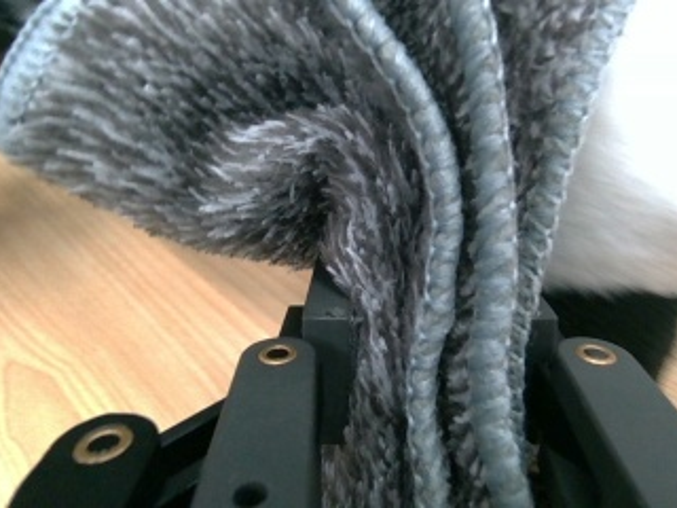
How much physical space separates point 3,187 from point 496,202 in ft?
0.996

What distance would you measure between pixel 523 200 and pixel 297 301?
0.144 m

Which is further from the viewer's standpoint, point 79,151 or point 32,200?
point 32,200

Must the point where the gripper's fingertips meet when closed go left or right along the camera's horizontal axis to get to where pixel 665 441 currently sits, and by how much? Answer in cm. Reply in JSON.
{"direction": "right", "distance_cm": 2.1}

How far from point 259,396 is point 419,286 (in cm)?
2.7

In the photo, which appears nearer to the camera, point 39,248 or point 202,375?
point 202,375

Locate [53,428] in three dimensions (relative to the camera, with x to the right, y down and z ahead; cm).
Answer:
(-10.9, 6.7, 18.5)

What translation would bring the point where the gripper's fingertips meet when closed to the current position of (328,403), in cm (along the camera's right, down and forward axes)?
(-1.9, 1.9, -3.1)

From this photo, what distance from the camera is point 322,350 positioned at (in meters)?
0.079

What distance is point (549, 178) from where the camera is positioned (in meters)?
0.060

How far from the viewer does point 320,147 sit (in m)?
0.078

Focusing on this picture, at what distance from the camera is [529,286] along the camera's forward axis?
2.60 inches

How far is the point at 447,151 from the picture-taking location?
62 millimetres

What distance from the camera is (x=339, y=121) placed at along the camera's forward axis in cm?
7.5

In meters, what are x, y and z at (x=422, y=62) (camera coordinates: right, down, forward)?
(0.012, -0.027, 0.064)

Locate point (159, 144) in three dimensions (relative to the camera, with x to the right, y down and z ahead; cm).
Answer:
(-2.9, -1.8, 7.8)

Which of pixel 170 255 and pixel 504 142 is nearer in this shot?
pixel 504 142

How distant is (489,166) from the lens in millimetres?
60

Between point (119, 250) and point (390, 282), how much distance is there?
0.195 m

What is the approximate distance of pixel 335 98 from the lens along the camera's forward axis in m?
0.074

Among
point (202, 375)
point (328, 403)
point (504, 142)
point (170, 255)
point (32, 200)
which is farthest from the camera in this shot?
point (32, 200)

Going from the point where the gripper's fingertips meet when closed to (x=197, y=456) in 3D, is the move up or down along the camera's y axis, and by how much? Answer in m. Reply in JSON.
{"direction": "down", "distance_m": 0.023}

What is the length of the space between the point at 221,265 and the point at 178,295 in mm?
22

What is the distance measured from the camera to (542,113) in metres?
0.058

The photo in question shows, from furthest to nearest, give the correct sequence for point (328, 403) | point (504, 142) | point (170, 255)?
point (170, 255)
point (328, 403)
point (504, 142)

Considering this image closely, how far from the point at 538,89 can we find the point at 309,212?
1.82 inches

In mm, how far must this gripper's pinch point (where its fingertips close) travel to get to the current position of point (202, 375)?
111
